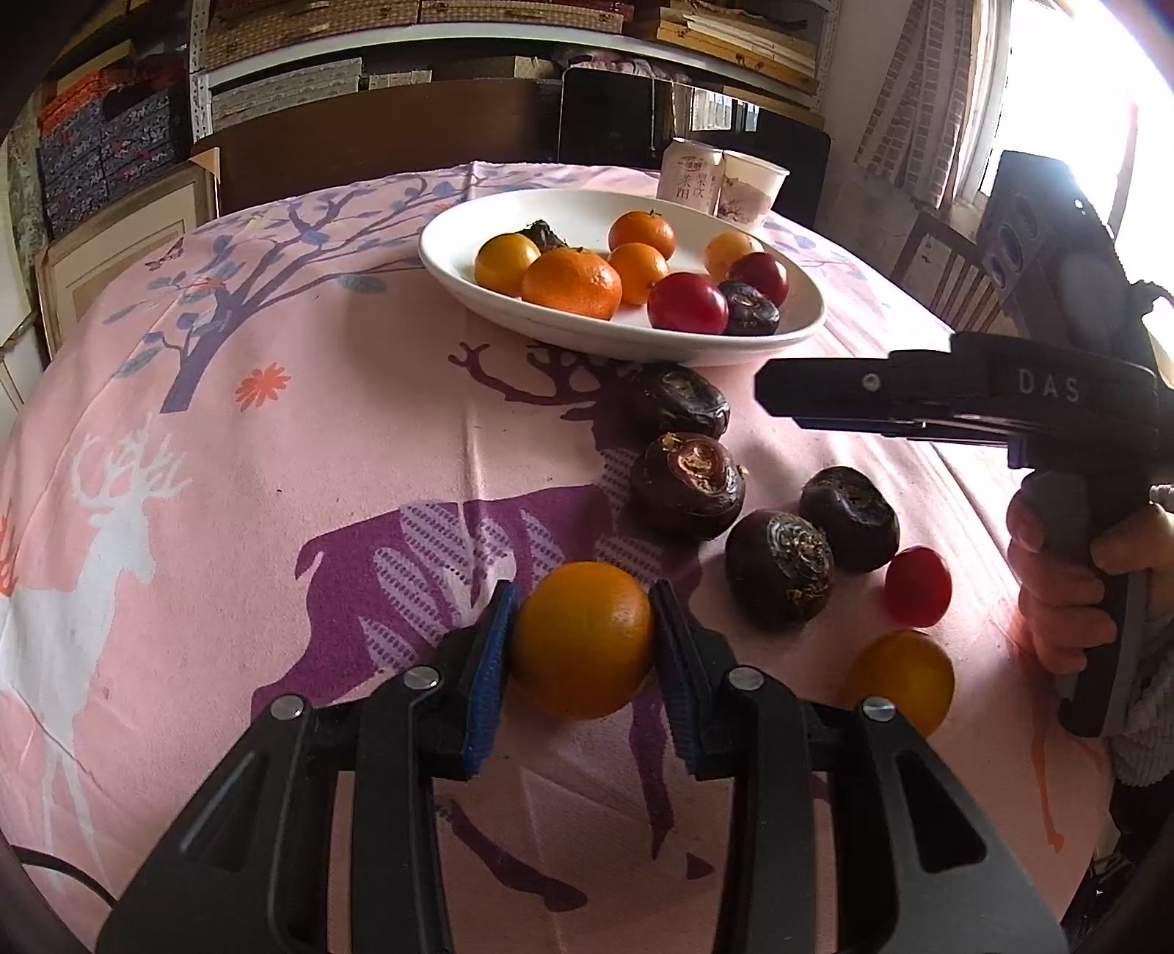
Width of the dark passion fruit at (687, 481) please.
around 4.0 centimetres

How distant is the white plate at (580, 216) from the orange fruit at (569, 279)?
around 19.2 centimetres

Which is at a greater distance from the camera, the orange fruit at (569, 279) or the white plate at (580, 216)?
the white plate

